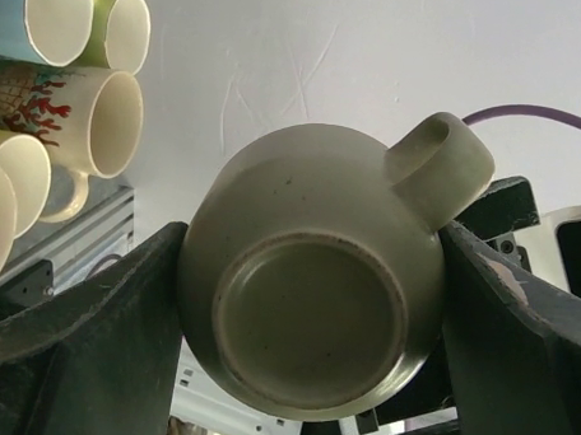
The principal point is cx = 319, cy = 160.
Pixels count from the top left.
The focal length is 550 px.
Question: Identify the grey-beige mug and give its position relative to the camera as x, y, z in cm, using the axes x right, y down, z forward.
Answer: [-0.1, 2.1, 10.7]

